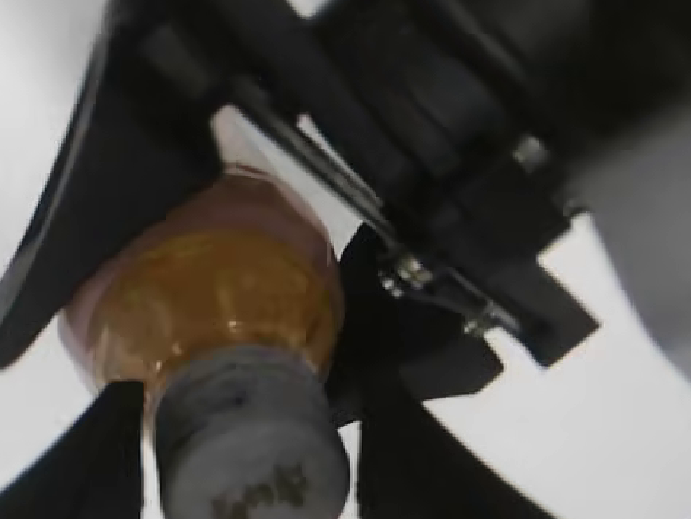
Q1. How far is the fingertip position from the grey cap at (252,481)? No need to be exact.
A1. 2 cm

